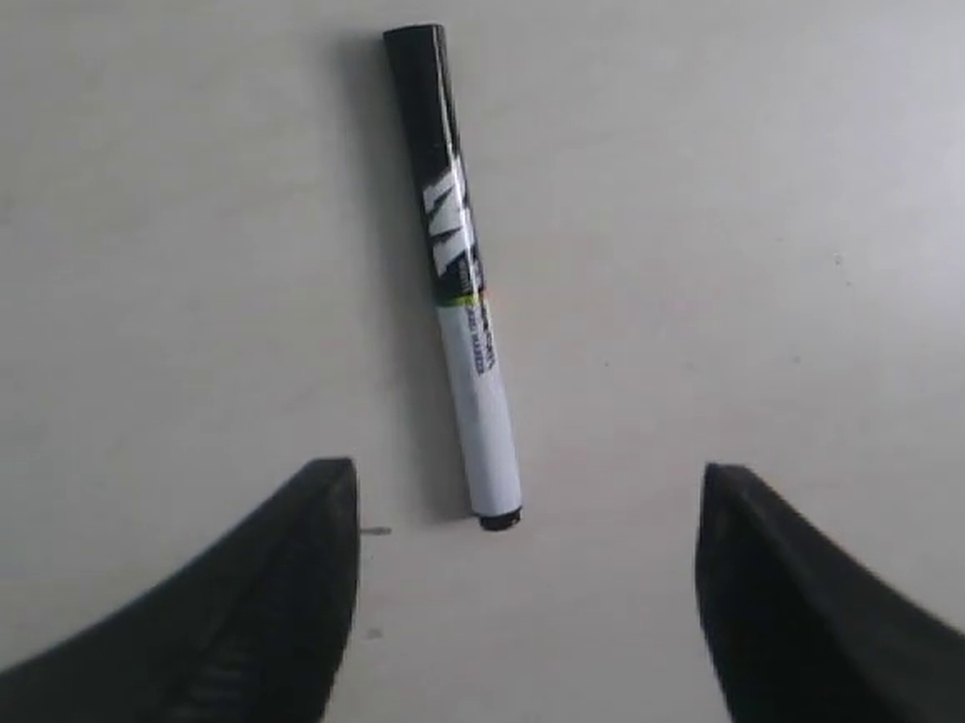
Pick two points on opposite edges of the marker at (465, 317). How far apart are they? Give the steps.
Real span ≈ 14.5 cm
Edge pixels: (411, 25), (504, 528)
Apparent span = √((504 − 411)² + (528 − 25)²) = 512 px
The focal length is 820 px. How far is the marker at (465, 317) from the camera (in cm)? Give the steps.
Distance from the camera = focal length × real span ÷ apparent span = 820 × 14.5 ÷ 512 = 23.2 cm
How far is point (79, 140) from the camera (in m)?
0.201
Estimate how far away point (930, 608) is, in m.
0.320
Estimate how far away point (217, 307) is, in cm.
21.7
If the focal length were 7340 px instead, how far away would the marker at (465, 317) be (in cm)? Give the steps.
Distance from the camera = focal length × real span ÷ apparent span = 7340 × 14.5 ÷ 512 = 207.9 cm
